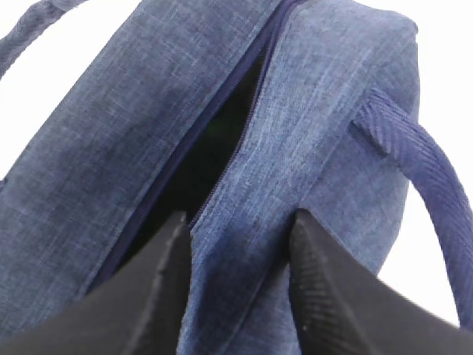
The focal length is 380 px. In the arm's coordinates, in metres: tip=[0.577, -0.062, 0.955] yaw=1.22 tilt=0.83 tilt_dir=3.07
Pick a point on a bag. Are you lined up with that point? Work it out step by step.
Bag: at (320, 65)
Spot straight below the gripper: (236, 236)
Error right in the picture ≈ 0.032 m
Error up in the picture ≈ 0.050 m
Picture right, in the arm's axes = (cos(yaw), sin(yaw)) = (cos(1.22), sin(1.22)) = (0.344, 0.939)
Picture up, in the arm's axes = (-sin(yaw), cos(yaw)) = (-0.939, 0.344)
Move = error right · picture right + error up · picture up = 0.032 · (0.344, 0.939) + 0.050 · (-0.939, 0.344) = (-0.036, 0.047) m
Goal = tip + move = (0.577, -0.062) + (-0.036, 0.047) = (0.541, -0.015) m
Distance to move = √((-0.036)² + 0.047²) = 0.059 m
Lined up (within 0.02 m)? 0.059 ≥ 0.02, so no
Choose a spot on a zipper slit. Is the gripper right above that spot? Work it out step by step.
Zipper slit: at (284, 14)
Spot straight below the gripper: (236, 236)
Error right in the picture ≈ 0.021 m
Error up in the picture ≈ 0.073 m
Picture right, in the arm's axes = (cos(yaw), sin(yaw)) = (cos(1.22), sin(1.22)) = (0.344, 0.939)
Picture up, in the arm's axes = (-sin(yaw), cos(yaw)) = (-0.939, 0.344)
Move = error right · picture right + error up · picture up = 0.021 · (0.344, 0.939) + 0.073 · (-0.939, 0.344) = (-0.061, 0.045) m
Goal = tip + move = (0.577, -0.062) + (-0.061, 0.045) = (0.516, -0.017) m
Distance to move = √((-0.061)² + 0.045²) = 0.076 m
Lined up (within 0.02 m)? 0.076 ≥ 0.02, so no
